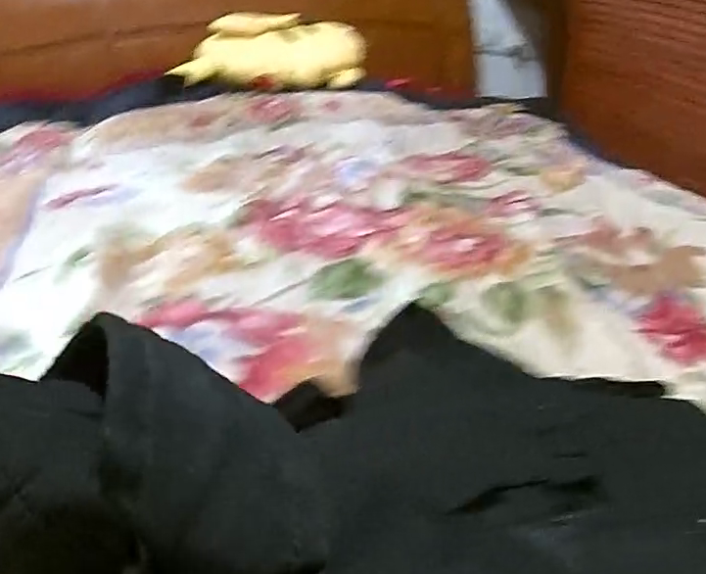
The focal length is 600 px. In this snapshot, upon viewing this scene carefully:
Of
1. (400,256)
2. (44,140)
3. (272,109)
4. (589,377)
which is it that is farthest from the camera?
(272,109)

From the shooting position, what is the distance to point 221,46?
1.312 metres

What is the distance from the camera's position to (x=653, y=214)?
2.705ft

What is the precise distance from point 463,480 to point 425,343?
13.0 centimetres

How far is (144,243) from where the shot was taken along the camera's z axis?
26.57 inches

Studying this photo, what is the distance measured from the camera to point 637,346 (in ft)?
1.748

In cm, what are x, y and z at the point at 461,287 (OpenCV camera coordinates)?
(10.8, -0.2, 60.2)

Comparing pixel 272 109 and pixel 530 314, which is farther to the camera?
pixel 272 109

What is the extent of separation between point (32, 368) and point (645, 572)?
1.525 feet

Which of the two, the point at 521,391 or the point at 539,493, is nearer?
the point at 539,493

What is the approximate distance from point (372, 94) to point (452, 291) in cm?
89.2

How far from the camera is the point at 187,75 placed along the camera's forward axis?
4.113ft

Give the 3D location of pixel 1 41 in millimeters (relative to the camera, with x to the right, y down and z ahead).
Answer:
(-822, -676, 1276)

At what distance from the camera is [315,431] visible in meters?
0.360

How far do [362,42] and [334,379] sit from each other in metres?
1.312

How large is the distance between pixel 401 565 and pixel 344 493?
0.054 m

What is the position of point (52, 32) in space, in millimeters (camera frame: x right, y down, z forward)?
(-693, -681, 1311)

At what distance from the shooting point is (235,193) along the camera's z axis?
0.851m

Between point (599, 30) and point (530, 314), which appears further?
point (599, 30)

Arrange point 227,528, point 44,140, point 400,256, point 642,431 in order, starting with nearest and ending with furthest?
1. point 227,528
2. point 642,431
3. point 400,256
4. point 44,140

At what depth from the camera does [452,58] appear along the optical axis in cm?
164.3

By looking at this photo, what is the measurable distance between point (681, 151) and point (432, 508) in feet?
3.628

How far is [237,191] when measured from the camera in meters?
0.860
